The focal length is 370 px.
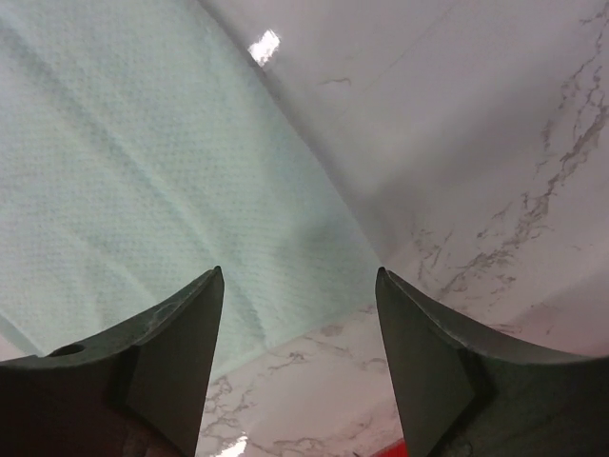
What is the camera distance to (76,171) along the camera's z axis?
0.21 meters

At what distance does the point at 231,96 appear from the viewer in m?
0.18

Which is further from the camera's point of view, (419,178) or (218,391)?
(218,391)

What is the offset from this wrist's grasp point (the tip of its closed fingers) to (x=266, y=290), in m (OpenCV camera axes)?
(-0.018, 0.014, 0.061)

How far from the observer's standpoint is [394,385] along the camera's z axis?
125 mm

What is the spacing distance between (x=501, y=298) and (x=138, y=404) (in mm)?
174

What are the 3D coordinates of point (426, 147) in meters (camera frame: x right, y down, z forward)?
(0.057, -0.038, 0.170)

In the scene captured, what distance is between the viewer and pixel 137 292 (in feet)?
0.74

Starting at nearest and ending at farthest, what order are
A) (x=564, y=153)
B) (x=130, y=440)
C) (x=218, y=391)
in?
1. (x=130, y=440)
2. (x=564, y=153)
3. (x=218, y=391)

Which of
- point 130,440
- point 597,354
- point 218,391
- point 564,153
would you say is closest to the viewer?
point 130,440

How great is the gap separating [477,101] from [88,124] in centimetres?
19.3

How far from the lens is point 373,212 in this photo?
0.18 metres

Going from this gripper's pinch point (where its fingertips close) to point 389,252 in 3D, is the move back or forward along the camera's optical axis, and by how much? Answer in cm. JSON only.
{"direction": "forward", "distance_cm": 4.0}

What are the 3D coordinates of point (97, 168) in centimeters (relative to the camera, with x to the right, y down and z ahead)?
(-11.4, -3.4, 20.4)

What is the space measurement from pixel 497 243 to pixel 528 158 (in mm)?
41

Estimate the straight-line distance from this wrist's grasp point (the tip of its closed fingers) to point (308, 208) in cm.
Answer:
5.2

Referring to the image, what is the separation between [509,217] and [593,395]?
14.6cm

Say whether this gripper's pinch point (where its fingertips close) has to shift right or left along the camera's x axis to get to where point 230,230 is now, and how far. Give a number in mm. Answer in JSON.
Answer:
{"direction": "left", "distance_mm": 37}

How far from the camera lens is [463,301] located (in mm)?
191

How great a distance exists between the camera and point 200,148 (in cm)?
19.0

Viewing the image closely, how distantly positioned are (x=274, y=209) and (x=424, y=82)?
3.64 inches

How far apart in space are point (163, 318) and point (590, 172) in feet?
0.59

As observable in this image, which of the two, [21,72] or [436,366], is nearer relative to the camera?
[436,366]

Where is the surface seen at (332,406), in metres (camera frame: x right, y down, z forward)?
(0.018, 0.109, 0.228)

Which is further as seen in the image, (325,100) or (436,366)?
(325,100)

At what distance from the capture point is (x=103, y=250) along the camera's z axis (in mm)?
222

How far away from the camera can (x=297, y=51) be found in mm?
167
